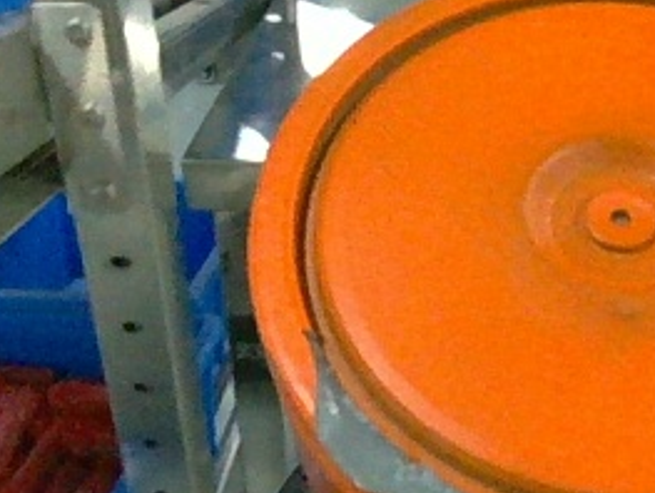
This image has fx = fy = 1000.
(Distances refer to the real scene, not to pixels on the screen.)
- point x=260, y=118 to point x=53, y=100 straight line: 21.4 cm
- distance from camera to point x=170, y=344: 63.8 cm
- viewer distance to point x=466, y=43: 6.7 cm
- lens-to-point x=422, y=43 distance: 6.8 cm
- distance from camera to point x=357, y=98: 6.7 cm
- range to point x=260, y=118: 72.9 cm
